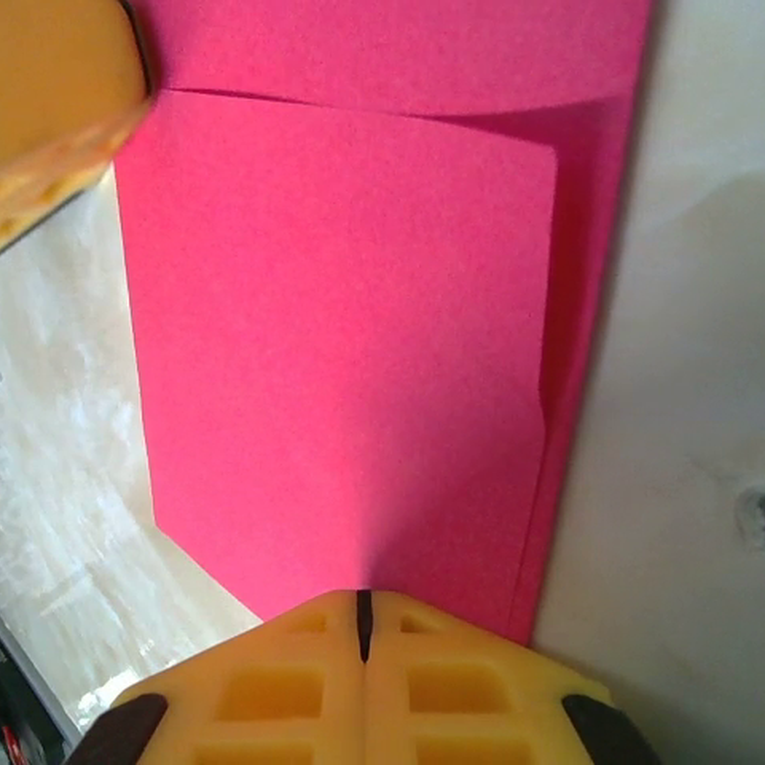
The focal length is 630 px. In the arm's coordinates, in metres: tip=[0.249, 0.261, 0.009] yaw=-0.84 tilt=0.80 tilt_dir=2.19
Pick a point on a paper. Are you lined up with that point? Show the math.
Paper: at (338, 274)
Spot straight below the gripper: (380, 618)
Offset right in the picture ≈ -0.006 m
Offset up in the picture ≈ 0.051 m
Picture right, in the arm's axes = (cos(yaw), sin(yaw)) = (cos(-0.84), sin(-0.84)) = (0.667, -0.745)
Picture up, in the arm's axes = (-sin(yaw), cos(yaw)) = (0.745, 0.667)
Move = offset right × picture right + offset up × picture up = -0.006 × (0.667, -0.745) + 0.051 × (0.745, 0.667) = (0.034, 0.038) m
New position = tip + move = (0.249, 0.261) + (0.034, 0.038) = (0.283, 0.299) m
Distance to move = √(0.034² + 0.038²) = 0.051 m
Lined up (within 0.02 m)? 0.051 ≥ 0.02, so no
